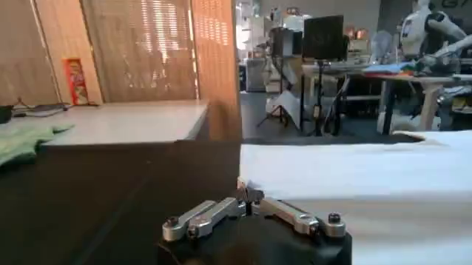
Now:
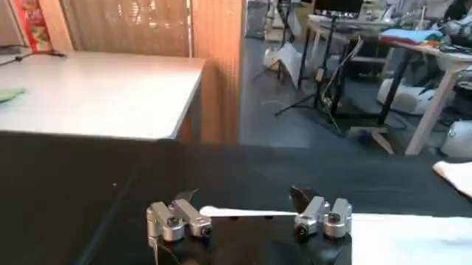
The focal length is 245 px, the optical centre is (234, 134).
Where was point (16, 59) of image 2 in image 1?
[64, 109]
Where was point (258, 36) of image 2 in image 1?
[259, 90]
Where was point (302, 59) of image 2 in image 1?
[300, 103]
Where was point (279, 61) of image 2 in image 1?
[279, 106]
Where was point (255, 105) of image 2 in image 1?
hidden
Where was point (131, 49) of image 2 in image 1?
[149, 99]
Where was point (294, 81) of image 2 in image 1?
[296, 122]
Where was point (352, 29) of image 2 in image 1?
[340, 71]
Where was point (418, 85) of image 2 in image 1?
[411, 113]
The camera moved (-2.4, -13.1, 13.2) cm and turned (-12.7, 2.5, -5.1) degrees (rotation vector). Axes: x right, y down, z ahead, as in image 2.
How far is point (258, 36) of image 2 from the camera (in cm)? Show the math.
Same point in image 1: (259, 90)
Lens distortion: small
Without the rotation = (259, 90) rotated by (12.7, -2.5, 5.1) degrees = (256, 33)
Disparity in y = 33 − 36 = -3 px, too small to triangulate
Depth ≈ 583.5 cm
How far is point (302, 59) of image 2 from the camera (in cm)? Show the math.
Same point in image 1: (300, 103)
Lens distortion: small
Without the rotation = (300, 103) rotated by (12.7, -2.5, 5.1) degrees = (297, 52)
Disparity in y = 52 − 59 = -7 px, too small to triangulate
Depth ≈ 315.4 cm
